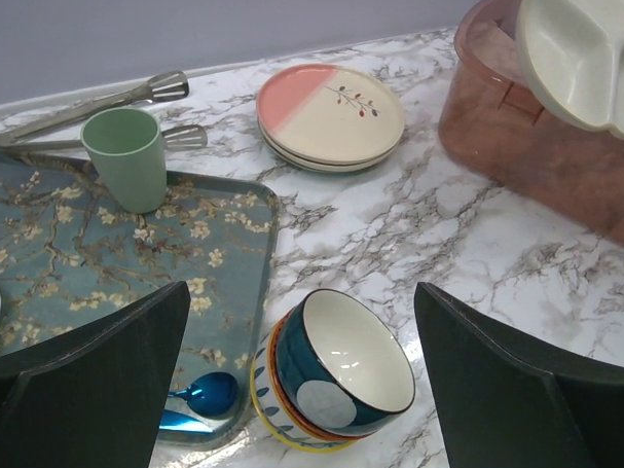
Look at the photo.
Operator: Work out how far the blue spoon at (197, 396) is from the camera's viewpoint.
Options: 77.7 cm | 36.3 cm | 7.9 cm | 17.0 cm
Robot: 36.3 cm
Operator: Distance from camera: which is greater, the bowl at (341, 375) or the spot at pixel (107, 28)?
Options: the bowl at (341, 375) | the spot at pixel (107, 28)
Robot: the spot at pixel (107, 28)
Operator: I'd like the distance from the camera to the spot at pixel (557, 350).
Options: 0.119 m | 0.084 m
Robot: 0.084 m
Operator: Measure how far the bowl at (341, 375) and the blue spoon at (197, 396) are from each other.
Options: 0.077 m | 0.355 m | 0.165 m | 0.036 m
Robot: 0.165 m
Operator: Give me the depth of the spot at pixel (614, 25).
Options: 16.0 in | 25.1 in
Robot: 16.0 in
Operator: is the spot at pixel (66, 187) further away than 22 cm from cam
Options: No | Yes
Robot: Yes
